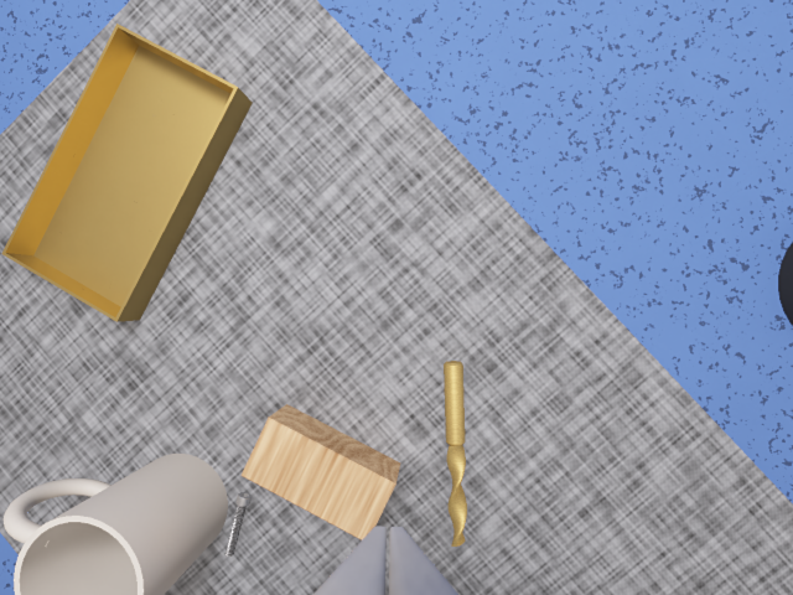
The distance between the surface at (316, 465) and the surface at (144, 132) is 10.0 inches.
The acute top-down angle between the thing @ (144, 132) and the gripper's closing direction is 62 degrees.
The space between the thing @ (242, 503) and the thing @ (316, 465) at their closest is 1.0 inches.
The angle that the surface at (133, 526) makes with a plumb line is 0 degrees.
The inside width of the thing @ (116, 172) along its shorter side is 3.5 inches.
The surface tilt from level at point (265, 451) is 0 degrees.
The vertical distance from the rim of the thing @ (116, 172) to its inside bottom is 0.8 inches.
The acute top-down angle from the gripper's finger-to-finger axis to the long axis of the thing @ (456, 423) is 87 degrees.
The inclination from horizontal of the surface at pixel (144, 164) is 0 degrees.
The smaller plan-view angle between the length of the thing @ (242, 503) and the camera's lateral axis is 75 degrees.
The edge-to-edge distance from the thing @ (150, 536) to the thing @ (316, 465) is 1.3 inches.
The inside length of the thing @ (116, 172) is 6.5 inches.
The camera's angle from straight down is 5 degrees.
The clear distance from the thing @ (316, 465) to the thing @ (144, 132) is 4.7 inches.
